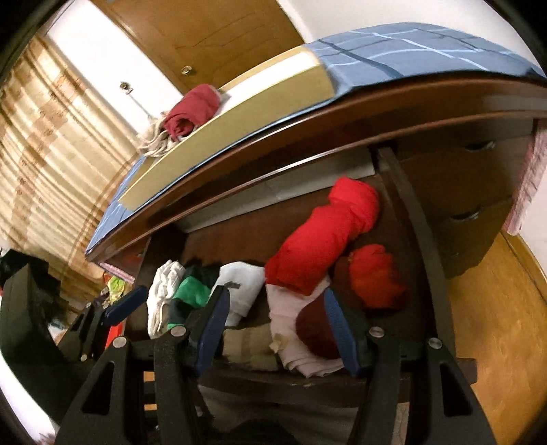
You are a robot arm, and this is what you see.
Input: If the image were flipped left-to-right, on which side of the bright red roll seen at (321, 236) would the dark red roll seen at (191, 110) be, right or left?
Options: right | left
Output: right
Input: Where would you grab the dark red roll seen at (191, 110), its right or left side, to pull it in toward the middle of the image?
Options: right | left
Output: right
